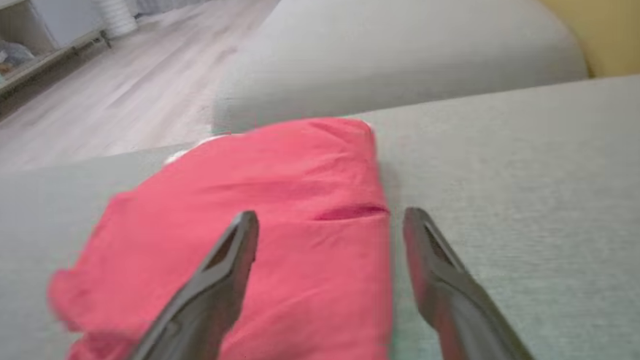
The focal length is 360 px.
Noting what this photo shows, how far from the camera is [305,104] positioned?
521mm

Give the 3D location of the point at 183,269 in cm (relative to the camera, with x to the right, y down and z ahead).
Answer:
(-6.1, 4.0, 16.1)

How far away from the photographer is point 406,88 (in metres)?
0.490

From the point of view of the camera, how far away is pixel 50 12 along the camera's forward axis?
7.415 ft

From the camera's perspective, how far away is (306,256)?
0.152 meters

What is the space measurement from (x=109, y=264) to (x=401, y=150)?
0.651ft

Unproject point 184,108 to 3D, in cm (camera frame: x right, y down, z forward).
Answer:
(-54.9, -28.9, 147.4)

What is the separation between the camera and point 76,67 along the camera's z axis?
2.515m

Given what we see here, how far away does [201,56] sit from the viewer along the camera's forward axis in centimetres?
199.6

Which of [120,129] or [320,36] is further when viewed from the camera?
[120,129]

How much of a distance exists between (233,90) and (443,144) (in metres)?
0.390

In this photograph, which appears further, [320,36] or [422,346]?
[320,36]

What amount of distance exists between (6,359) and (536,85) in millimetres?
573

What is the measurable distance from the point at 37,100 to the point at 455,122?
101.11 inches

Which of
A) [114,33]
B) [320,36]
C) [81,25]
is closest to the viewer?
[320,36]

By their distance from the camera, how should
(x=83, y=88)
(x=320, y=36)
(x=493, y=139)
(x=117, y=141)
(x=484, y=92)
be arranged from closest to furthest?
1. (x=493, y=139)
2. (x=484, y=92)
3. (x=320, y=36)
4. (x=117, y=141)
5. (x=83, y=88)

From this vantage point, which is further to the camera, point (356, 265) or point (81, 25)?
point (81, 25)

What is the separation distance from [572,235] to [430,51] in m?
0.374

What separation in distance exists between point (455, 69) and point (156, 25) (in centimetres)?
319.7

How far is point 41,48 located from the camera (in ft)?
7.564

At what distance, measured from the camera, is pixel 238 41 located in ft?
6.792

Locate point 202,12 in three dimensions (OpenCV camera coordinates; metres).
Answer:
(-0.983, -1.405, 3.061)

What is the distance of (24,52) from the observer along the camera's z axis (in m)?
2.236
